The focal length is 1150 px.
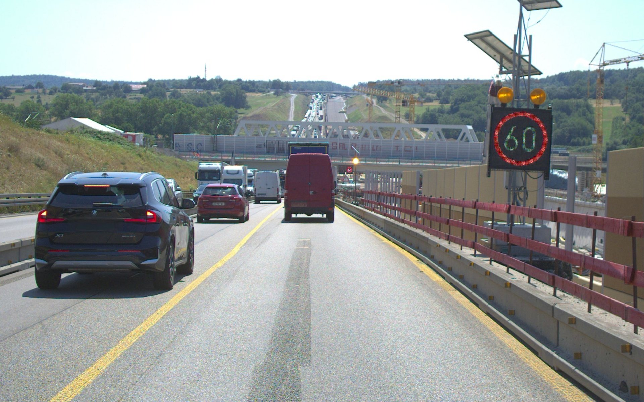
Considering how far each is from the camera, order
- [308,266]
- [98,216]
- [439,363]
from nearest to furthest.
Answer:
[439,363], [98,216], [308,266]

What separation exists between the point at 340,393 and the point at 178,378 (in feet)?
4.31

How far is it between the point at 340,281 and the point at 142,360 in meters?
8.00

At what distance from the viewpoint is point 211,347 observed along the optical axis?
10.4 m

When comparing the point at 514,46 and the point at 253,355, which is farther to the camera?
the point at 514,46

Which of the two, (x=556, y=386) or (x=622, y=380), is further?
(x=556, y=386)

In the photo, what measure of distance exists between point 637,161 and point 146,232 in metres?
18.8

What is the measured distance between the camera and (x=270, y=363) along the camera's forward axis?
9.49 metres

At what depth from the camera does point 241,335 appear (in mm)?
11242

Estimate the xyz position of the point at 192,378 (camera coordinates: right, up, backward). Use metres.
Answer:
(-0.97, -1.37, -8.71)

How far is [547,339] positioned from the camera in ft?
33.5

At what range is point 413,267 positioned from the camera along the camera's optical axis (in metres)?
20.2

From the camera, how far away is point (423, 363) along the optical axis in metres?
9.70

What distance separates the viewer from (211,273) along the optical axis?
1857 cm

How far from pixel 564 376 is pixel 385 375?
56.0 inches

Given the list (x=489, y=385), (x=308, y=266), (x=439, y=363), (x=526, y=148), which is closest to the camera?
(x=489, y=385)

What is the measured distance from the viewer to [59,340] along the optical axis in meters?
10.7

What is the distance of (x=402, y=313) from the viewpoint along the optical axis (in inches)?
526

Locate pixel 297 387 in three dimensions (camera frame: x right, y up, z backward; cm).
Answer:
(-16, -140, -848)

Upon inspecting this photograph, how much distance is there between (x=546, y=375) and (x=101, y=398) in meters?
3.52

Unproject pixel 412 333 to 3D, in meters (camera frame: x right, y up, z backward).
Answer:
(0.92, -1.36, -11.50)

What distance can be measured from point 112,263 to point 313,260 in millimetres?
7727

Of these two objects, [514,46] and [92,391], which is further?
[514,46]
